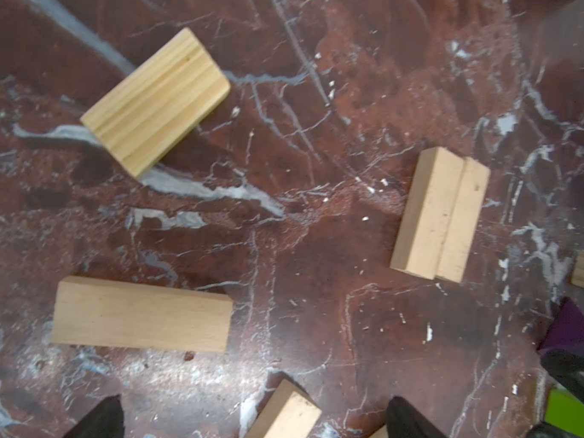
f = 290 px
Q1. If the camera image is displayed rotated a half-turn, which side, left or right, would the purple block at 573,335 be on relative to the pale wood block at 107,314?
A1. Left.

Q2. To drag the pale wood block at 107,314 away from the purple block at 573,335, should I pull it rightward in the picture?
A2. No.

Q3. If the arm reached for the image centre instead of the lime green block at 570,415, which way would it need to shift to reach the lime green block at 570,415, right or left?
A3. Right.

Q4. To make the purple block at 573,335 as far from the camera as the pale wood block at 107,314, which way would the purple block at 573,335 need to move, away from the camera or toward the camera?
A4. Toward the camera.

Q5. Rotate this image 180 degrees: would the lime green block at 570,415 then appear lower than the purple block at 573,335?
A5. No.

